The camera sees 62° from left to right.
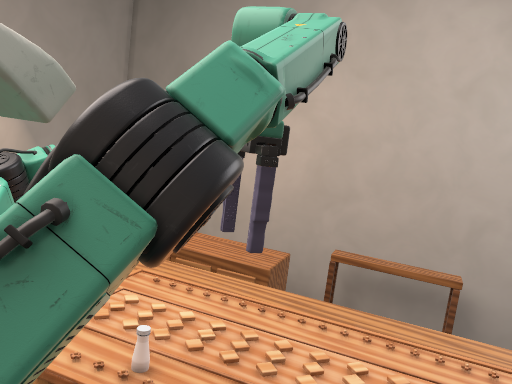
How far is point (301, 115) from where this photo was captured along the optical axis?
337.5 cm

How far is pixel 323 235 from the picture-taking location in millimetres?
3392

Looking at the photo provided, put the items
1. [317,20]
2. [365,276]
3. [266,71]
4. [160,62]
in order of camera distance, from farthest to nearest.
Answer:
[160,62], [365,276], [317,20], [266,71]

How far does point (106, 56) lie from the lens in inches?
143.57

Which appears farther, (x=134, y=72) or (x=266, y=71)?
(x=134, y=72)

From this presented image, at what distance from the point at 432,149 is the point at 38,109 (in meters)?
3.079

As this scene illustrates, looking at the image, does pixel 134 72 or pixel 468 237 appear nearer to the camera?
pixel 468 237

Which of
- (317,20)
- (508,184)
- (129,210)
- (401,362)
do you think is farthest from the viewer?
(508,184)

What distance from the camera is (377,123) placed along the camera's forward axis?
3173 mm

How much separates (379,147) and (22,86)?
307.4 cm

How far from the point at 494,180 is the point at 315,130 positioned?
4.269ft

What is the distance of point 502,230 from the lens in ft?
9.628

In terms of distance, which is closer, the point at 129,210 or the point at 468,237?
the point at 129,210

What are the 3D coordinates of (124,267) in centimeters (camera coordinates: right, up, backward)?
(-6.6, -3.8, -21.5)

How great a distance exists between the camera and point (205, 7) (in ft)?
11.794

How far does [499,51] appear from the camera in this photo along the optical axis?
285.2 centimetres

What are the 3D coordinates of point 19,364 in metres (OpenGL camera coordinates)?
(-0.105, -0.076, -0.190)

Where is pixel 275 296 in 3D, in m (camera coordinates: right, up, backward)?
(0.080, -0.429, -1.760)

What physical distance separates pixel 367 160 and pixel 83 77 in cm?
234.1

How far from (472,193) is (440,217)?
10.54 inches

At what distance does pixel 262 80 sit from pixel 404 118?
3.044m

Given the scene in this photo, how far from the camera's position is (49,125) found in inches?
126.69

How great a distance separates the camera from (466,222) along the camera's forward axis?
3012mm
